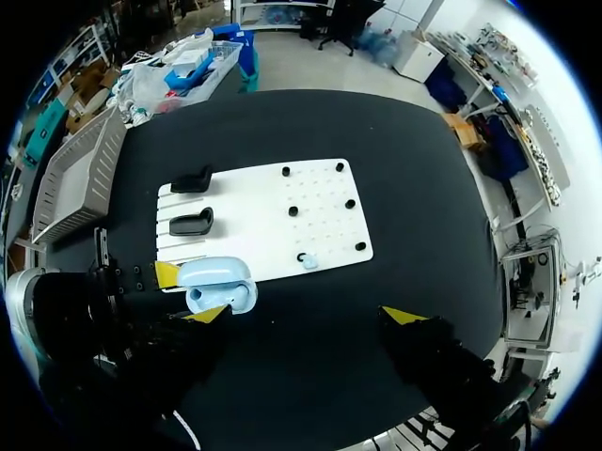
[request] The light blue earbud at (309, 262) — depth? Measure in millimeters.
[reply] About 217 millimeters
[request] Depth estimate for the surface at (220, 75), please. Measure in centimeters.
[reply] About 44.7 centimeters
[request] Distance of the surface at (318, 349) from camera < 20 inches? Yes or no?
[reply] Yes
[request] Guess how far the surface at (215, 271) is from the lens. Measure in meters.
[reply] About 0.103 meters
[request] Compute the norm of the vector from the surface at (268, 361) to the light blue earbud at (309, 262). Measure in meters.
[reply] About 0.147 meters
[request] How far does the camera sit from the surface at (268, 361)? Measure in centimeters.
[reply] About 22.2 centimeters
